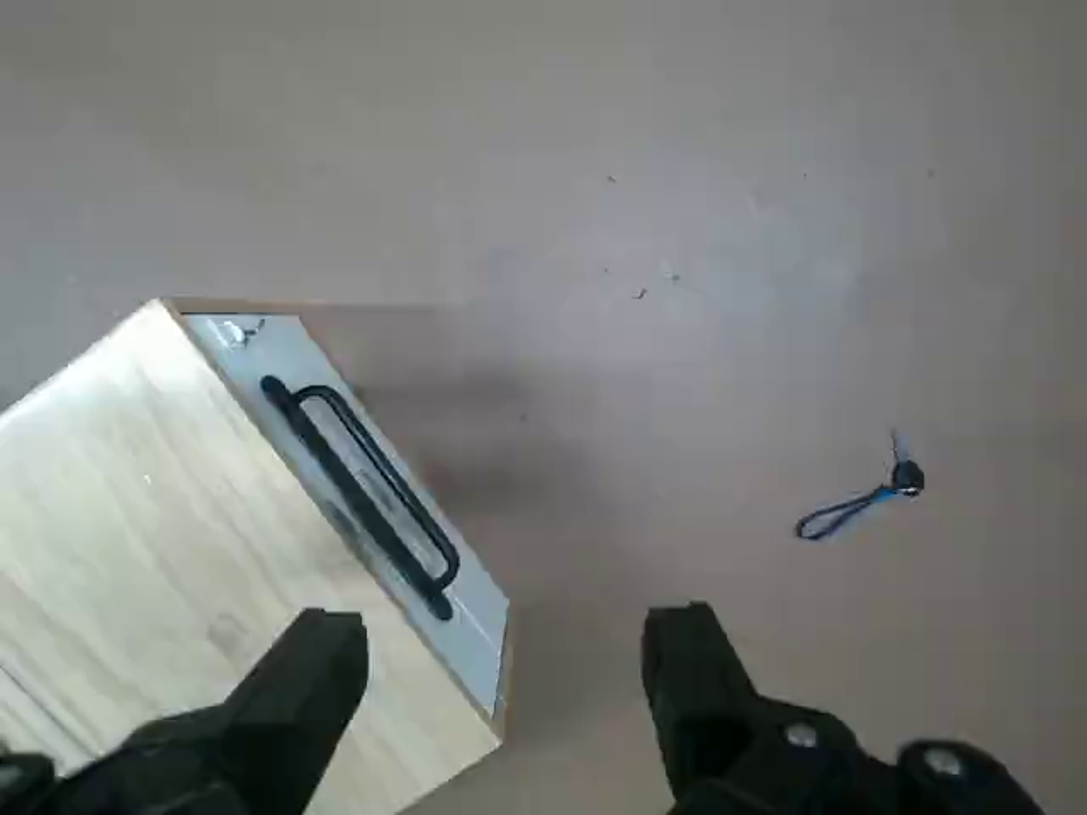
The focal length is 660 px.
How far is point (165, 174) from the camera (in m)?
0.570
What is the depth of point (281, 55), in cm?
55.6
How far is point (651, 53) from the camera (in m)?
0.553
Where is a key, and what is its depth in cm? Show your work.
Position in the image: (865, 500)
Edge pixels: (826, 537), (911, 459)
Apparent size = sqrt((911 - 826)^2 + (537 - 459)^2) = 115 px
Actual size ≈ 10.5 cm
Depth = focal length * actual size / apparent size = 660 * 10.5 / 115 = 60.3 cm
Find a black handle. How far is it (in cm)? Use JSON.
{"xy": [360, 500], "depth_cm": 44.5}
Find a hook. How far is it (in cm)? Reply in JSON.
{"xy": [231, 333], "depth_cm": 43.0}
